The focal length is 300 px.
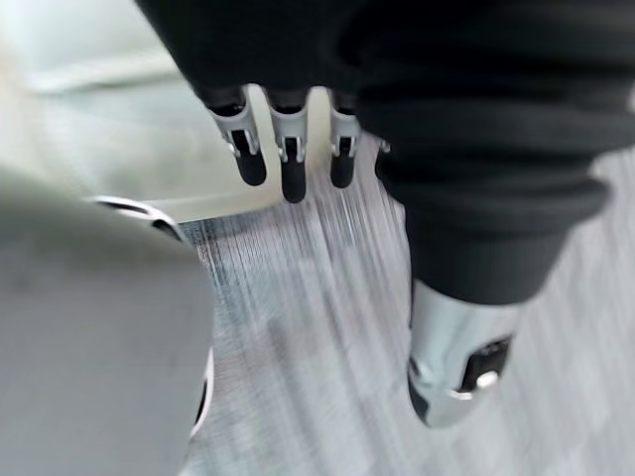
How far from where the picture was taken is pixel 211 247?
53.5 centimetres

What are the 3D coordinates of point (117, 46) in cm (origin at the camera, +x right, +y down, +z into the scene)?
(-14.4, -13.7, 20.7)

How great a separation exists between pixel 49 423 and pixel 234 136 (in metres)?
0.130

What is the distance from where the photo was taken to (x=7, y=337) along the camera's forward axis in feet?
0.313

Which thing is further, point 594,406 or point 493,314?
point 594,406

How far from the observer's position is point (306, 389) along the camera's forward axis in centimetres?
56.1

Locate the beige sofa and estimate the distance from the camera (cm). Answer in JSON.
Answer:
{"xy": [108, 139], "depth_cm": 24.0}

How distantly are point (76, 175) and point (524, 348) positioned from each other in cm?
91.6

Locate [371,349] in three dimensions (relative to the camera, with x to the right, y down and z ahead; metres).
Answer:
(0.090, 0.210, 0.616)

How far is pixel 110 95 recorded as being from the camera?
0.727 ft

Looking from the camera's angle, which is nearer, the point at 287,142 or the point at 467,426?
the point at 287,142

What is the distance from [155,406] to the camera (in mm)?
141

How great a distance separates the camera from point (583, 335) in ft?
2.745

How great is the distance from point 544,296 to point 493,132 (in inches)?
37.05

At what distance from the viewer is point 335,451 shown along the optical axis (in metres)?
0.567

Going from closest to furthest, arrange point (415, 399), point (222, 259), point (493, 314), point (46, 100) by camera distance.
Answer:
point (493, 314)
point (415, 399)
point (46, 100)
point (222, 259)

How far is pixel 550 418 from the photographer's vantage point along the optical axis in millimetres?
759

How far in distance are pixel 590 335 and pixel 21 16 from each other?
120.9 centimetres
